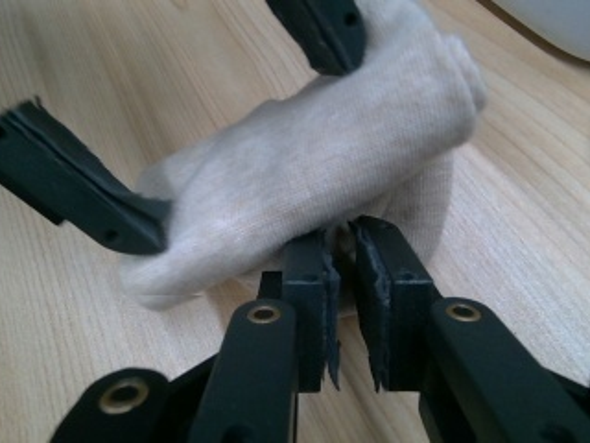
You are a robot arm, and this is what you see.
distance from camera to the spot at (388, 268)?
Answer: The z-distance from the camera to the spot at (388, 268) is 6.5 cm.
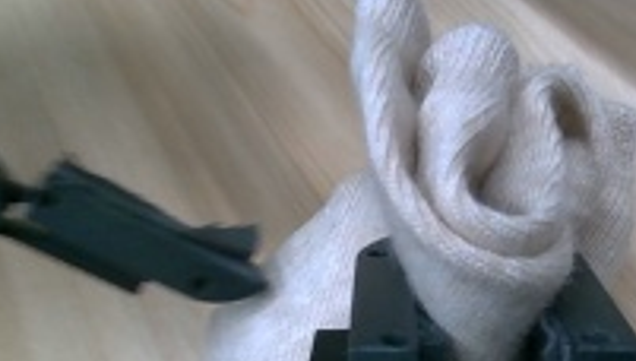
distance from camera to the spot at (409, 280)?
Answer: The z-distance from the camera to the spot at (409, 280) is 7.8 cm.
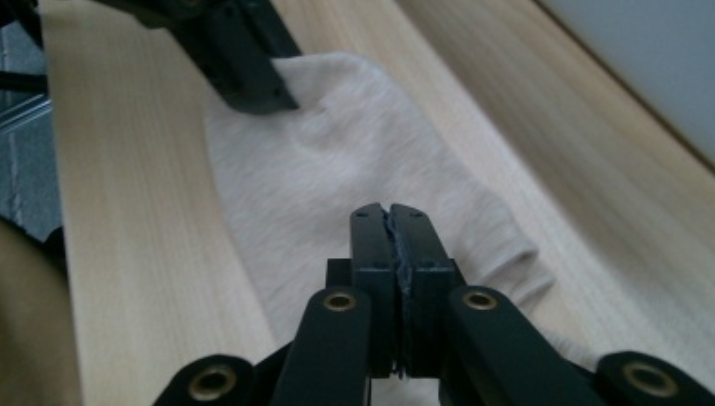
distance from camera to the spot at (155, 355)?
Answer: The z-distance from the camera to the spot at (155, 355) is 13.8 cm.
